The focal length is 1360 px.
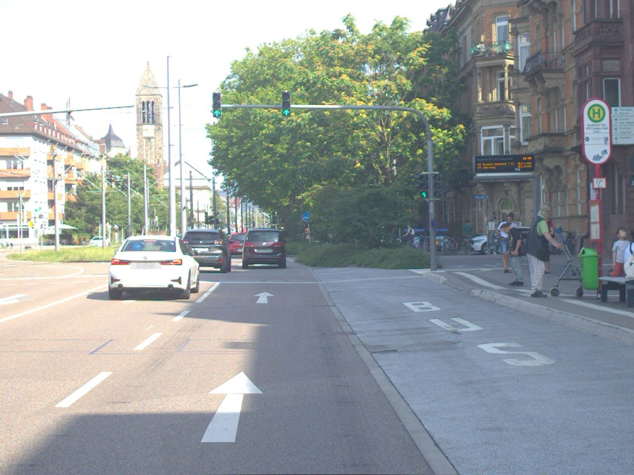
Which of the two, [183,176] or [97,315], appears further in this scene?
[183,176]

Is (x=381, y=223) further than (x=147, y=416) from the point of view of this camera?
Yes

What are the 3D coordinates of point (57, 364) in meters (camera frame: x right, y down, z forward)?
(-3.03, 1.47, 15.80)

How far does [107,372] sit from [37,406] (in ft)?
9.12

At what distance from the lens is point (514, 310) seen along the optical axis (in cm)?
2386

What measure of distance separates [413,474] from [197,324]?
1437 centimetres

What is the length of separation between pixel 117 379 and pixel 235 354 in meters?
3.08

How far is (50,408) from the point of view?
11.8 metres

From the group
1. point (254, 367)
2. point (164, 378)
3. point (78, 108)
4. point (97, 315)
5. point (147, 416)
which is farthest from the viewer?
point (78, 108)

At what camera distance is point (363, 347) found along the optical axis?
18120 millimetres

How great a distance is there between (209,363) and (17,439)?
20.4 feet

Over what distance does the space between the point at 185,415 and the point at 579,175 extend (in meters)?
50.4

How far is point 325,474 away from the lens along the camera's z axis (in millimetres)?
8717

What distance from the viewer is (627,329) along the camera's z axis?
56.0 ft

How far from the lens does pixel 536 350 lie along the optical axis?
1627cm

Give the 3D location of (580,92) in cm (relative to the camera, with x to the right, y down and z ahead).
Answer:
(1147, -629, 5919)

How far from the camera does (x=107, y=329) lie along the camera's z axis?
21.5 metres

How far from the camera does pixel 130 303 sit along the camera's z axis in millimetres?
28951

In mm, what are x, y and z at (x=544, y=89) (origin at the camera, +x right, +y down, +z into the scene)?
(10613, -6875, 63470)

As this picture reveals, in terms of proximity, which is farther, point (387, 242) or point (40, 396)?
point (387, 242)

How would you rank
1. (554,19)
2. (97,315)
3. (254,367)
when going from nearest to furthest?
(254,367), (97,315), (554,19)

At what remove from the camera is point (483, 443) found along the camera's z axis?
9.81 metres

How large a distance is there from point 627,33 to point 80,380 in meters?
38.5
